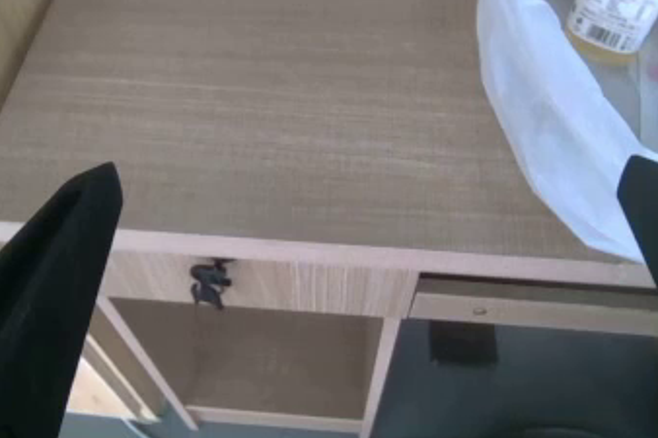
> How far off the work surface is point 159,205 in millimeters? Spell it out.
Zero millimetres.
